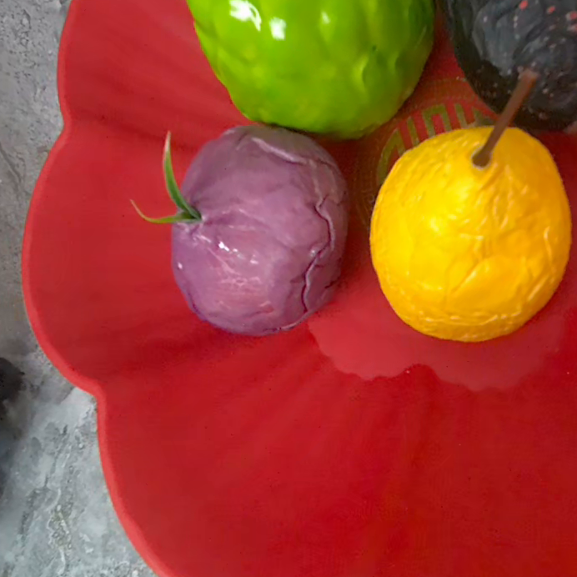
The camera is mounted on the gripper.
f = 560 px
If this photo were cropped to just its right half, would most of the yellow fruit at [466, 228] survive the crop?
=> yes
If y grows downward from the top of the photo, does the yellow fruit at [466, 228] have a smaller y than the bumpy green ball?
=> no
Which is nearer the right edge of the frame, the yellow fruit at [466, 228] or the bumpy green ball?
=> the yellow fruit
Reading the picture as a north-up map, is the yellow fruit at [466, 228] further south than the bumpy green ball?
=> yes
